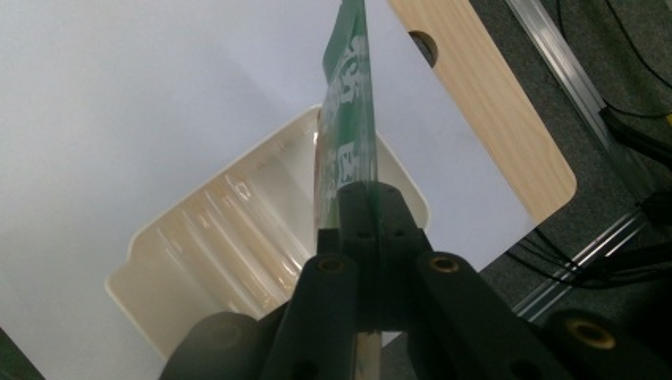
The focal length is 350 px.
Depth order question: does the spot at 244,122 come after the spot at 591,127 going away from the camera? nope
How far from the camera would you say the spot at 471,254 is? About 14.8 inches from the camera.
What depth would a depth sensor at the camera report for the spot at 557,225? Maybe 43.2 inches.
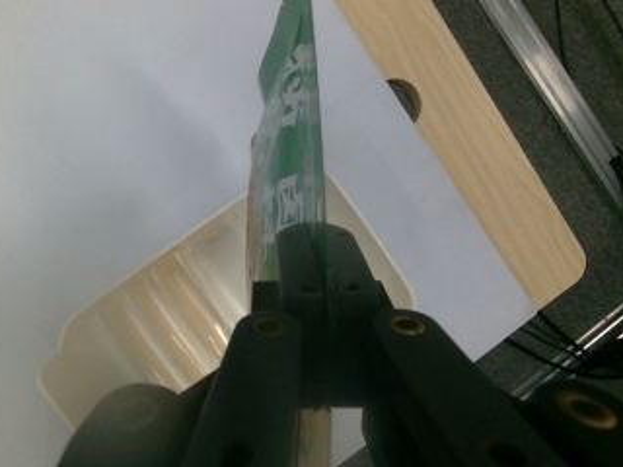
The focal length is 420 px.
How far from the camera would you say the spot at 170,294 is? About 13.6 inches from the camera.
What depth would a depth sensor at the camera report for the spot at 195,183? Maybe 14.0 inches.
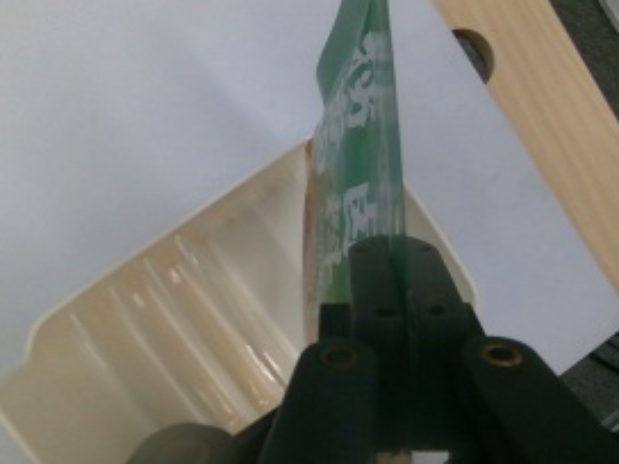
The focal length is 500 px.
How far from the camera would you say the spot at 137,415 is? About 12.9 inches from the camera.
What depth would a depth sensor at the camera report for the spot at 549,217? Maybe 14.0 inches.
